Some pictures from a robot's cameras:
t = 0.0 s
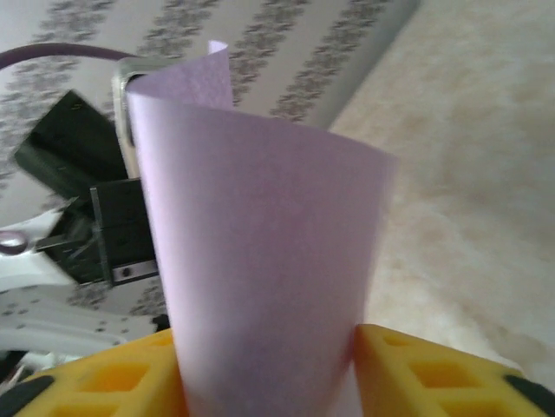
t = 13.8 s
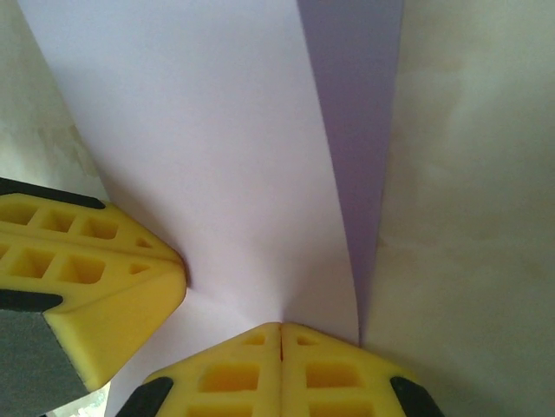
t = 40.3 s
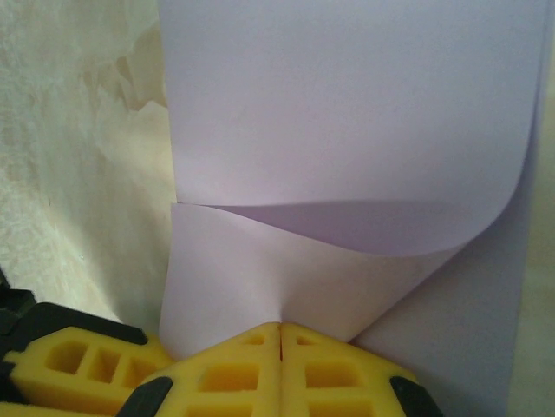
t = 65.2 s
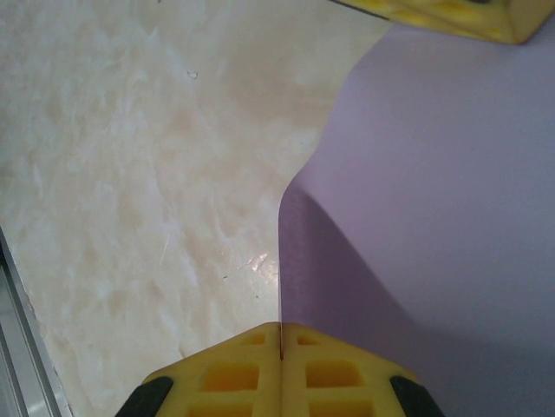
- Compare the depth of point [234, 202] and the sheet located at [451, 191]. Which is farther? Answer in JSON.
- {"value": "point [234, 202]"}
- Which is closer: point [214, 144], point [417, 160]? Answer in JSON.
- {"value": "point [417, 160]"}
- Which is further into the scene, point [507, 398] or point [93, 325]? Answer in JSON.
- {"value": "point [93, 325]"}
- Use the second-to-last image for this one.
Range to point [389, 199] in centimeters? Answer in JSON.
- {"value_cm": 6.8}
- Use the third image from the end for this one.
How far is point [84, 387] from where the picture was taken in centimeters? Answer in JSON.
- {"value_cm": 9.6}
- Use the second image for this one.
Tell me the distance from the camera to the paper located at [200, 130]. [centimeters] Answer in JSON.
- {"value_cm": 9.3}
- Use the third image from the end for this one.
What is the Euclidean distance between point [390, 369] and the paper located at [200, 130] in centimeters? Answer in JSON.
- {"value_cm": 7.3}
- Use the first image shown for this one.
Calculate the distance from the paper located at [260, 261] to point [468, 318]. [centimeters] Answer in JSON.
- {"value_cm": 30.7}
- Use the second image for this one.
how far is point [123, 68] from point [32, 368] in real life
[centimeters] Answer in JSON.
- {"value_cm": 8.8}
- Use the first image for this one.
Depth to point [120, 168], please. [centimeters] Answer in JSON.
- {"value_cm": 25.3}
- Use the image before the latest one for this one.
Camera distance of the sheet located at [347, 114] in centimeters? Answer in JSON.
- {"value_cm": 7.1}
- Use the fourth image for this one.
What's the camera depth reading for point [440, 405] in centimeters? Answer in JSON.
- {"value_cm": 8.7}
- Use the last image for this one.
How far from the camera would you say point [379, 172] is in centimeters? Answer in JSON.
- {"value_cm": 10.4}
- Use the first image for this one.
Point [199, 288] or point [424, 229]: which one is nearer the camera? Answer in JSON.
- {"value": "point [199, 288]"}
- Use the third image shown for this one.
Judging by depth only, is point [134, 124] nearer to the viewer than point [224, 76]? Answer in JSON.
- {"value": false}
